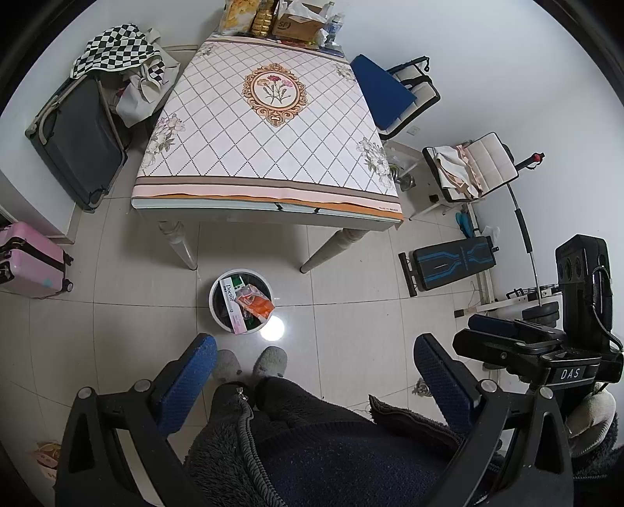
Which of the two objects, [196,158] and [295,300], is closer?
[196,158]

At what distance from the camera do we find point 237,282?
87.9cm

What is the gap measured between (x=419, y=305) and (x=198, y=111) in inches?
63.84

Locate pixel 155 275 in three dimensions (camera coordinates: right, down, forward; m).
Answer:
(-0.772, 0.050, 0.979)

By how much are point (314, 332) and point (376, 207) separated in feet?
2.593

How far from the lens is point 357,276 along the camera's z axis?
54.93 inches

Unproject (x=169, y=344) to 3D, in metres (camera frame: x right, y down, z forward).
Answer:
(-0.672, 0.366, 0.924)

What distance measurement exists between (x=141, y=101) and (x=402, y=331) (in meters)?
1.953

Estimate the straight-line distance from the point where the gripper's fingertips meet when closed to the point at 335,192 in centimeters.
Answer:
50.0

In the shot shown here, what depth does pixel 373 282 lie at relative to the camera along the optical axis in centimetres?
142.6

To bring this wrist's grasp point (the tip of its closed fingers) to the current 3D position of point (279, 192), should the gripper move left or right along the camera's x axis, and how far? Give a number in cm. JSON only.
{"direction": "left", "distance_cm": 7.9}

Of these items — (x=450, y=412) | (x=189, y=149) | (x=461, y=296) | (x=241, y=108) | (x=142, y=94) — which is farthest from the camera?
(x=461, y=296)

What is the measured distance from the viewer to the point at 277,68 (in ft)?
2.195

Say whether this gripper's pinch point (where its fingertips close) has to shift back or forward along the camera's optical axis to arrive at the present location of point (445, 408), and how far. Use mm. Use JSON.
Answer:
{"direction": "back", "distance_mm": 49}

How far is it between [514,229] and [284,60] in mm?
2184

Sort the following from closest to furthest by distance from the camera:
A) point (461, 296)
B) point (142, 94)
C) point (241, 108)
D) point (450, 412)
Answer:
point (450, 412), point (241, 108), point (142, 94), point (461, 296)

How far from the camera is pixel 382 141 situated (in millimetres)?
1374

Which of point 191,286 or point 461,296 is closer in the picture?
point 191,286

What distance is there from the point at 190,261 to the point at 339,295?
2.584 feet

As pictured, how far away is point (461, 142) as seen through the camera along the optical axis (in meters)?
1.750

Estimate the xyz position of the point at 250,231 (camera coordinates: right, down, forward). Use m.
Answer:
(-0.337, -0.179, 1.219)

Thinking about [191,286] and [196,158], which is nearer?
[196,158]

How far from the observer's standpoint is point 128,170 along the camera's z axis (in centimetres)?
104.3

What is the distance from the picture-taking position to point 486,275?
183.2 cm

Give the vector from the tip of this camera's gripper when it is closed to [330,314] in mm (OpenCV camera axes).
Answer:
(83, 230, 1131)

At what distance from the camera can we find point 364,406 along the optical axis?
46.86 inches

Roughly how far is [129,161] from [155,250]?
2.232 ft
